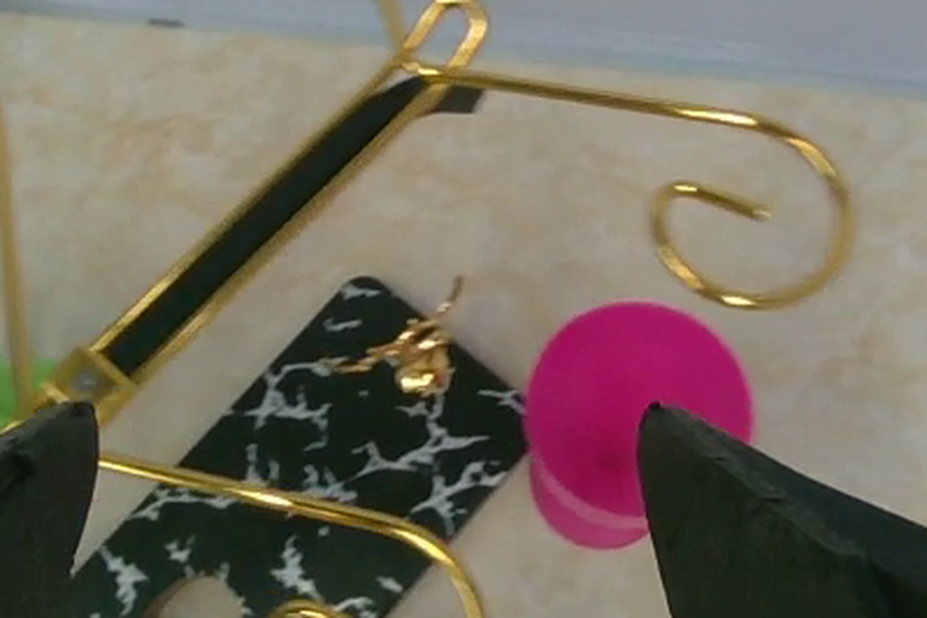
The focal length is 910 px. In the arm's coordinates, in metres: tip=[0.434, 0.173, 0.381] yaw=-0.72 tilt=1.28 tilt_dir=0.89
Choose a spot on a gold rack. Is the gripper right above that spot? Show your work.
Gold rack: at (89, 377)
Spot straight below the gripper: (463, 594)
Offset right in the image ~ -0.086 m
Offset up in the image ~ 0.034 m
Image right, in the arm's axes = (cos(yaw), sin(yaw)) = (cos(-0.72), sin(-0.72)) = (0.752, -0.659)
Image up, in the arm's axes = (-sin(yaw), cos(yaw)) = (0.659, 0.752)
Move = offset right * image right + offset up * image up = -0.086 * (0.752, -0.659) + 0.034 * (0.659, 0.752) = (-0.042, 0.082) m
Goal = tip + move = (0.434, 0.173) + (-0.042, 0.082) = (0.392, 0.255) m
Length of the move = sqrt((-0.042)**2 + 0.082**2) = 0.092 m
Lined up (within 0.02 m)? 0.092 >= 0.02, so no
